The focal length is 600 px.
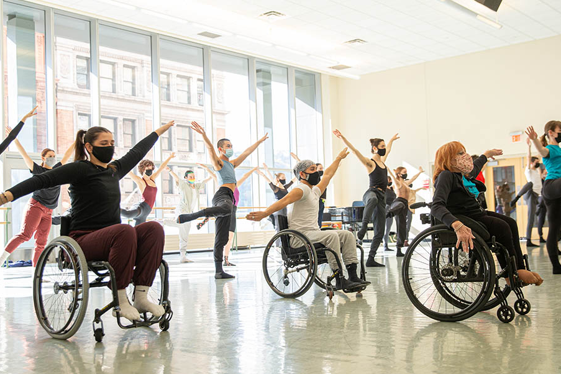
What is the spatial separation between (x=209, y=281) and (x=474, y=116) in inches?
362

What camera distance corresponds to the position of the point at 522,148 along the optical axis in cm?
1244

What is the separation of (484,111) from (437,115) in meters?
1.12

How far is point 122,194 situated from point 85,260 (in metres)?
8.59

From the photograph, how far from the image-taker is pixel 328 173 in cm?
489

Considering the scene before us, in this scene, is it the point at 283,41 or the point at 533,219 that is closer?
the point at 533,219

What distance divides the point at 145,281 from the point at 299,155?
12155 mm

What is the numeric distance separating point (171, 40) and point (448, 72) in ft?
20.4

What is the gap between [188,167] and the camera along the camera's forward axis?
12.3m

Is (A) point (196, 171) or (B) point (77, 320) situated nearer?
(B) point (77, 320)

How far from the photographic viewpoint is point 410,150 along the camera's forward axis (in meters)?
14.2

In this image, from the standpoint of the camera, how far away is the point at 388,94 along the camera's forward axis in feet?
48.3

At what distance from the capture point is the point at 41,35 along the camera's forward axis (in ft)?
33.5

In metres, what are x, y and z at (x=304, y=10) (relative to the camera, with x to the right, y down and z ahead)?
(0.40, -2.99, 10.16)

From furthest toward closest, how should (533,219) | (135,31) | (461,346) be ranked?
(135,31)
(533,219)
(461,346)

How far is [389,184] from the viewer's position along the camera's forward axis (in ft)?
24.9

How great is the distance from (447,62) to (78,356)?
12474mm

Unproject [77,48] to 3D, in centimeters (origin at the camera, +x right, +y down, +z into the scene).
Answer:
(-360, -245, 1074)

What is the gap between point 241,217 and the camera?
1285 cm

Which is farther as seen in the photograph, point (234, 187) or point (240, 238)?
point (240, 238)

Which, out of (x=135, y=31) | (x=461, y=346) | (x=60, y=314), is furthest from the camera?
(x=135, y=31)

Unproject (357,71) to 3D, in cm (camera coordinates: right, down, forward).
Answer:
(190, -285, 1467)

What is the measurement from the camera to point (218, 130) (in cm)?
1311
